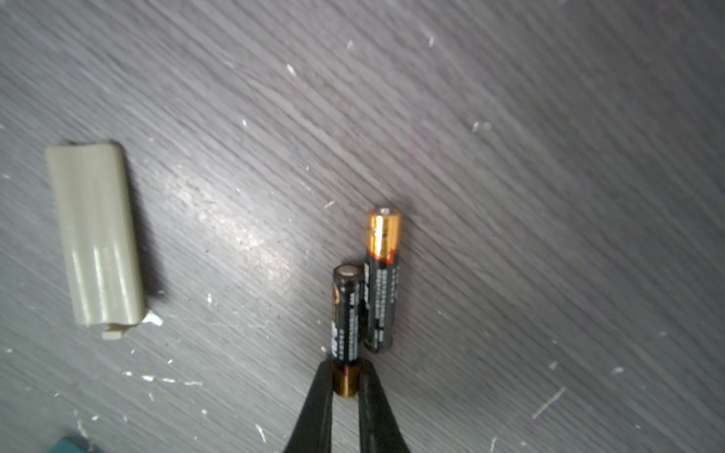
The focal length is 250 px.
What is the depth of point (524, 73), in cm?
6.7
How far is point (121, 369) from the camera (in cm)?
10.5
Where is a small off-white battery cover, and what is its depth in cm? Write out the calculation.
Position in the image: (89, 183)
Opposite edges: (83, 145), (115, 338)
Size in the image = √((115 − 83)² + (338 − 145)²) = 196 px
Actual size ≈ 6.1 cm
Depth = focal length × actual size ÷ size in the image = 250 × 6.1 ÷ 196 = 7.8 cm
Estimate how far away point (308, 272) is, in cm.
8.7
